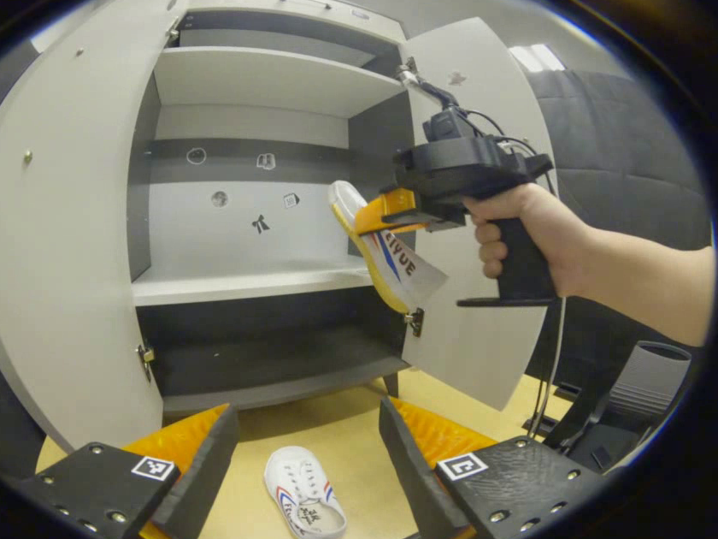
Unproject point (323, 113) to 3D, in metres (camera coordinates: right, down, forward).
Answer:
(-0.069, -0.440, 0.573)

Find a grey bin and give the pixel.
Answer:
[646,381]

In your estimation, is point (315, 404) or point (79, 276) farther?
point (315, 404)

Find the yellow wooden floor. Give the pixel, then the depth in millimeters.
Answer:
(318,424), 440 millimeters

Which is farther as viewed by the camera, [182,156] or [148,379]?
[182,156]

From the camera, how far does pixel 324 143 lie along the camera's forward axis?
0.598 metres

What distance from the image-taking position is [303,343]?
1.844ft

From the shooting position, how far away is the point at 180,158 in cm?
42.2

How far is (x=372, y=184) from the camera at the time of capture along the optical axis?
0.580 meters

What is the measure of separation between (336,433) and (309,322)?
321mm

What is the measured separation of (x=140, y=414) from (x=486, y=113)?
650 mm

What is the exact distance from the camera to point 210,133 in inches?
17.69

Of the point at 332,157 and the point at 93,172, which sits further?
the point at 332,157

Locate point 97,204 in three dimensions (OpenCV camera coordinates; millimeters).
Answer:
(-224, -68, 149)

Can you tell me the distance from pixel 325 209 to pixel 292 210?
0.267 feet

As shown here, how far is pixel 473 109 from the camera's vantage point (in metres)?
0.341

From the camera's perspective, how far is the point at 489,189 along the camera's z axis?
0.191 metres

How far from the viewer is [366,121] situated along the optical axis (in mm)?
563

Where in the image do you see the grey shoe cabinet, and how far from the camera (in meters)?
[266,74], 0.370 meters

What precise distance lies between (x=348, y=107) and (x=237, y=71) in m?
0.285
